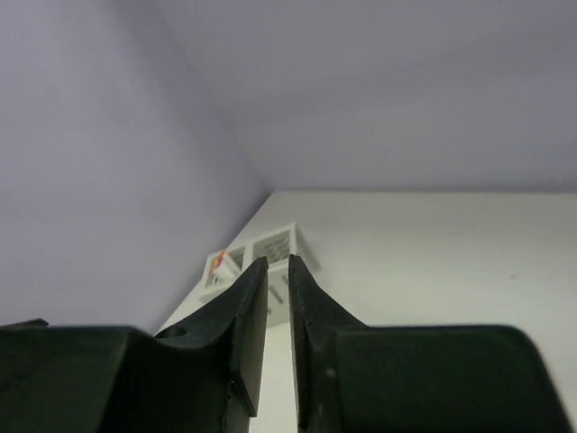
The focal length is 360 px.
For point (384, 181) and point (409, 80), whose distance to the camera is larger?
point (384, 181)

